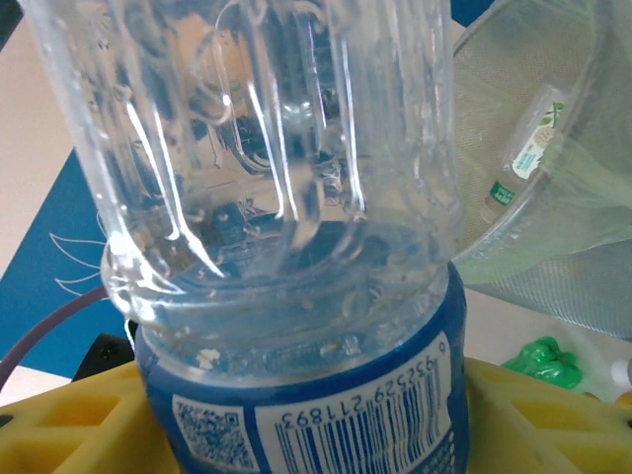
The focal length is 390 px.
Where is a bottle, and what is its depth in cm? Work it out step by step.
Location: (523, 153)
Endpoints: (487, 221), (559, 86)
Span in the image = sqrt((559 - 487)^2 + (221 - 86)^2) = 153 px
Actual span: about 16.0 cm
Depth = focal length * actual span / span in the image = 390 * 16.0 / 153 = 40.8 cm
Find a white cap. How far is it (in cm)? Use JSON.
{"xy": [619, 370], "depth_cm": 36.3}
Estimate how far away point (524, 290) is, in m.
0.30
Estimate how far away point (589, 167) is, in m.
0.21
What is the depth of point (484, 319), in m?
0.61
